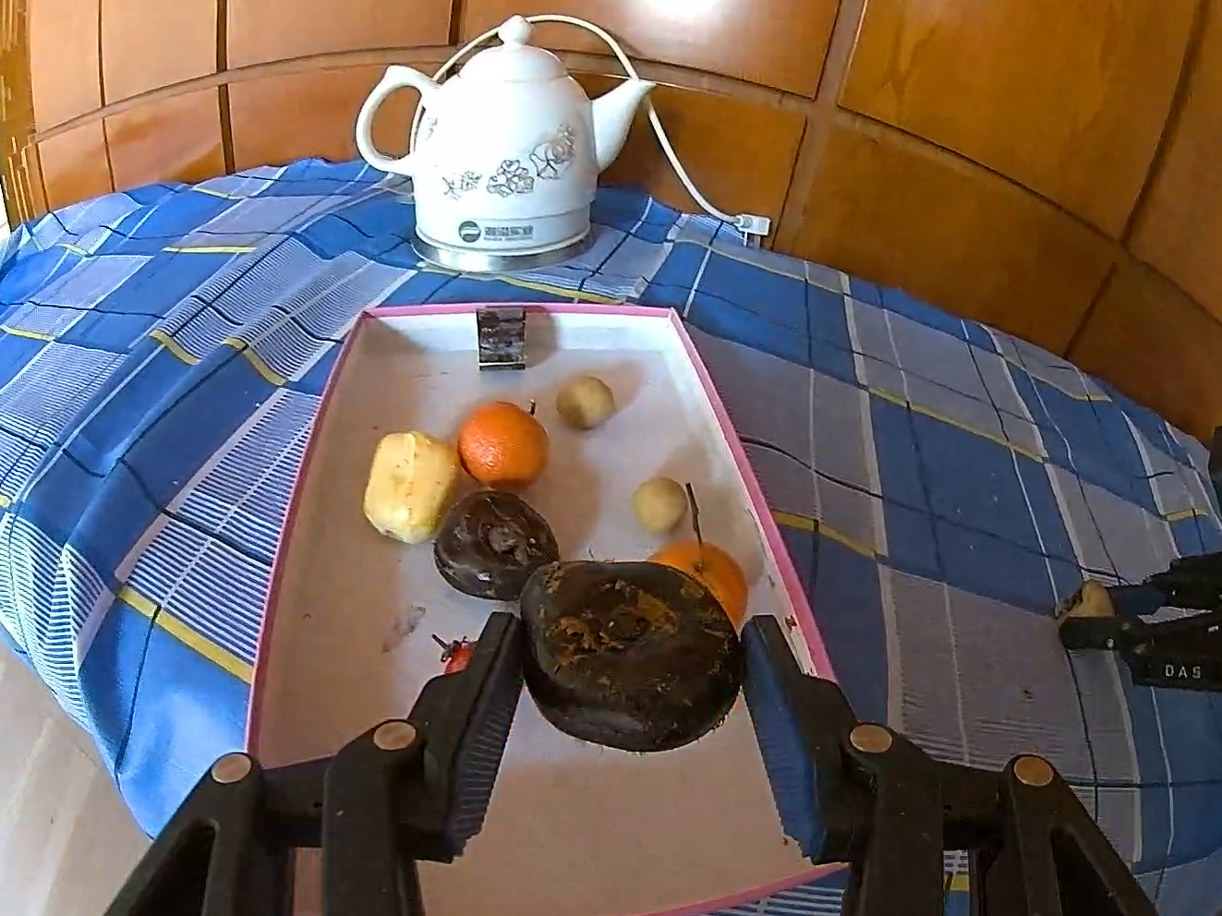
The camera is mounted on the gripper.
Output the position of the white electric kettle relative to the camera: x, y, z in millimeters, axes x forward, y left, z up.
(344, 89, 227)
